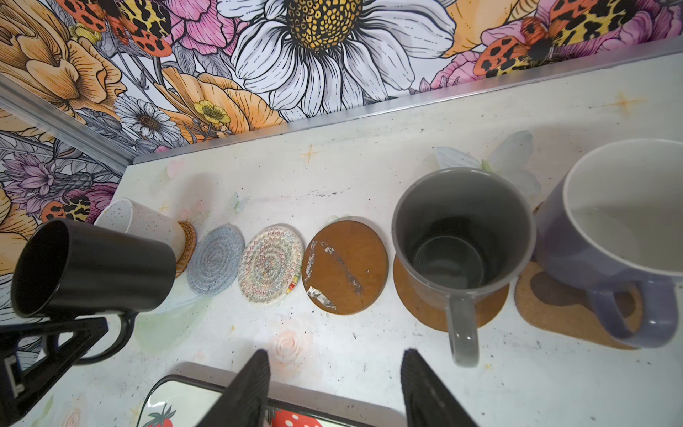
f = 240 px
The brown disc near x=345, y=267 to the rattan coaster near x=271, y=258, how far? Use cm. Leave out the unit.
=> 11.3
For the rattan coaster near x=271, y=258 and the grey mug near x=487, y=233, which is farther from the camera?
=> rattan coaster
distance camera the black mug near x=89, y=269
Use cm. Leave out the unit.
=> 20.5
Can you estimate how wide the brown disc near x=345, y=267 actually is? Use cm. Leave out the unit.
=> 10.9
